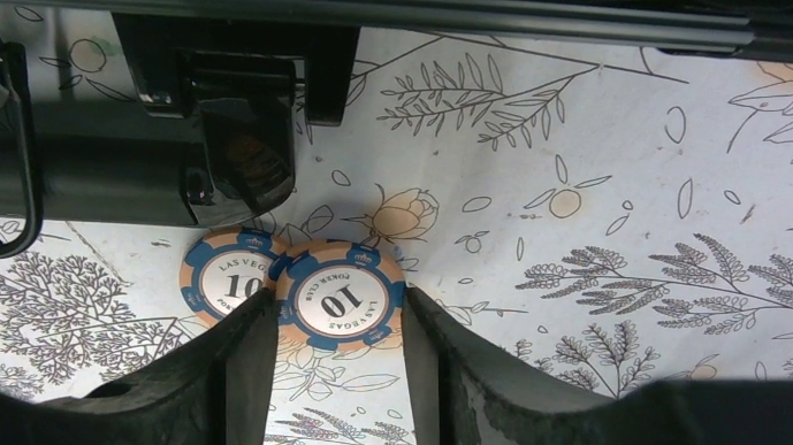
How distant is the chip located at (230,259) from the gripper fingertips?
3.4 centimeters
